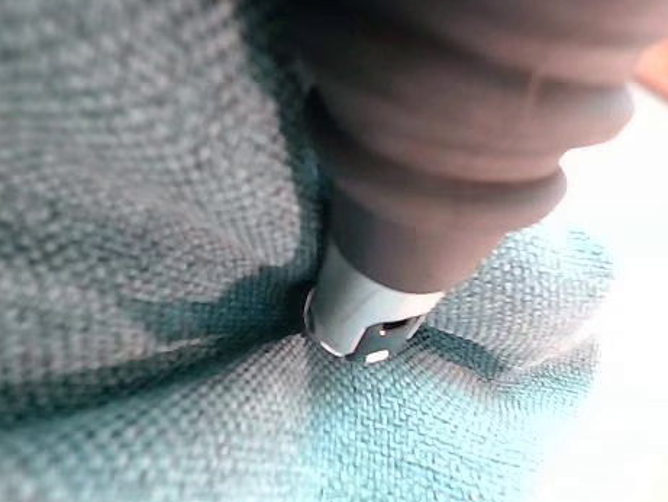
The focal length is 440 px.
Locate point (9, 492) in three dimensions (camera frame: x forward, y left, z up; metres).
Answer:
(0.055, 0.043, -0.032)

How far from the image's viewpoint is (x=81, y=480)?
59 mm

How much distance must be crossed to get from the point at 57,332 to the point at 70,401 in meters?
0.012

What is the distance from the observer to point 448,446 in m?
0.097

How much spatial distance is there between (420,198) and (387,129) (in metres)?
0.012

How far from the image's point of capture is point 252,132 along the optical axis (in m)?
0.068

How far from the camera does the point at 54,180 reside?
6.0 centimetres

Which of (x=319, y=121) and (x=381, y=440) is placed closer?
(x=319, y=121)

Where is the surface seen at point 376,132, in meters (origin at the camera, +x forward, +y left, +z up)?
(0.062, -0.006, 0.017)

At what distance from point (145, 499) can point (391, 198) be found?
0.190 feet

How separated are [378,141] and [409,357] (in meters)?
0.058

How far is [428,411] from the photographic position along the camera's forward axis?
0.099 meters

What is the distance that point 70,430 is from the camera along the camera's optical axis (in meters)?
0.063

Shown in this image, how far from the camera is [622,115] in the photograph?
64 millimetres

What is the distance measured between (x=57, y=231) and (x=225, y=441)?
0.143 ft

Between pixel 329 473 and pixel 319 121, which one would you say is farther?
pixel 329 473

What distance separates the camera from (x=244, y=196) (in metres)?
0.073

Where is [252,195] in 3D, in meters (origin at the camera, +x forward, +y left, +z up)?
(0.074, 0.014, 0.010)

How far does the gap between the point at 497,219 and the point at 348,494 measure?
6.2 centimetres

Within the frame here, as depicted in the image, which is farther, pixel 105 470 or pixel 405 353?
pixel 405 353

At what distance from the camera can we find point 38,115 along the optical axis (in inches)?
2.11
